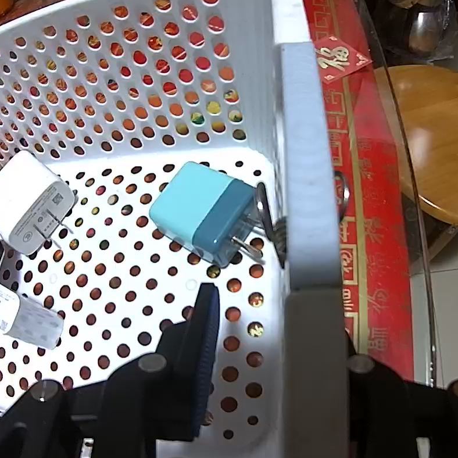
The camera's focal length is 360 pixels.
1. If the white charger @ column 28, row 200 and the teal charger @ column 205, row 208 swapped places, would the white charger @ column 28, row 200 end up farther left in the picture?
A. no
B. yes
A
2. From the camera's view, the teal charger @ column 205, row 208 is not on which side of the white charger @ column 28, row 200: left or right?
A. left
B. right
A
